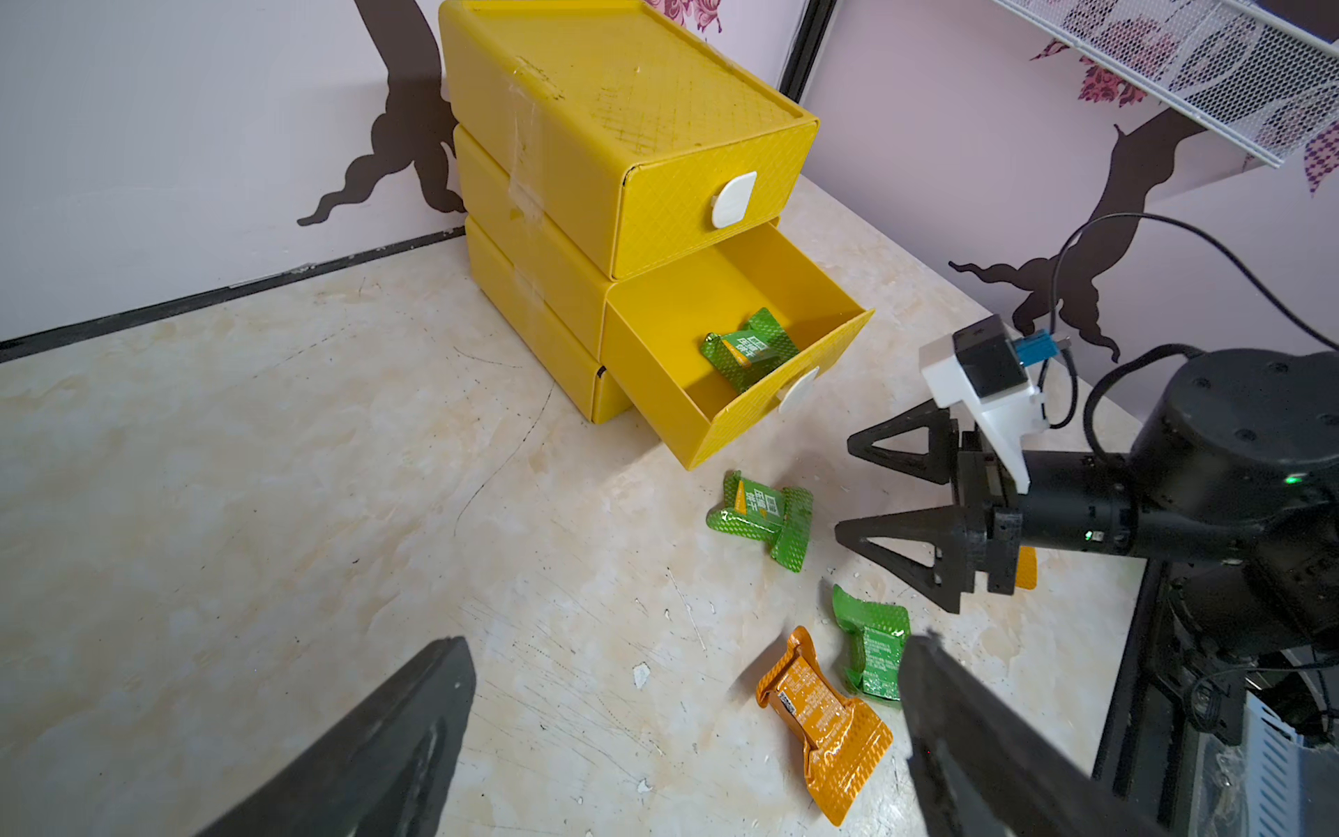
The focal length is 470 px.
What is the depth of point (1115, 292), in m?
0.633
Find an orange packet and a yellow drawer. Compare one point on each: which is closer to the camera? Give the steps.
Orange packet: at (839, 727), depth ≈ 30.1 cm
Yellow drawer: at (583, 379), depth ≈ 37.1 cm
Depths: 30.1 < 37.1
Closer: orange packet
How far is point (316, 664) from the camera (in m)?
0.274
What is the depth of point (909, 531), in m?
0.279
